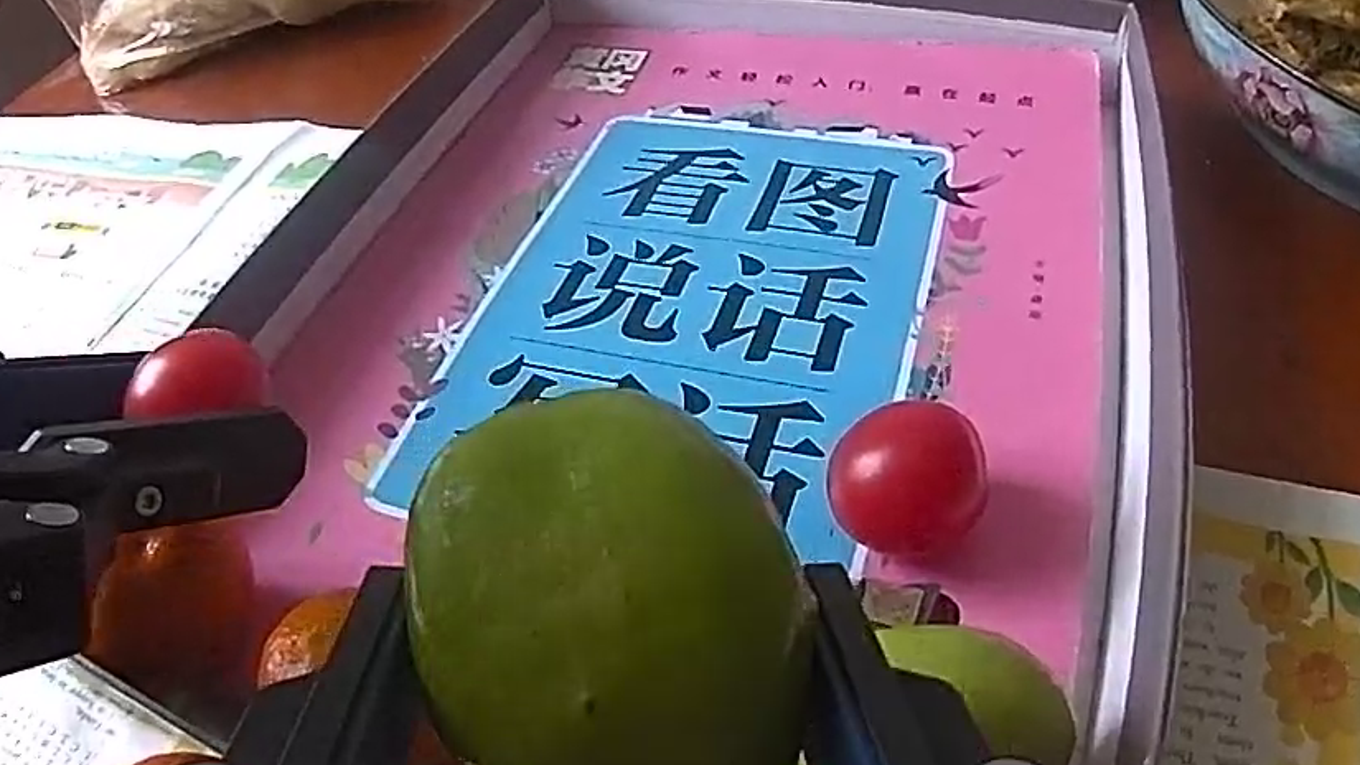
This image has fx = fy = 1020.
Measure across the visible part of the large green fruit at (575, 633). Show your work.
True size ≈ 4.0 cm
Opposite edges: (413, 643), (810, 620)
Size in the image = √((810 - 413)² + (643 - 620)²) = 398 px
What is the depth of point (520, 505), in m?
0.099
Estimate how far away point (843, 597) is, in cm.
10.7
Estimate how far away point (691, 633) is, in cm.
9.1
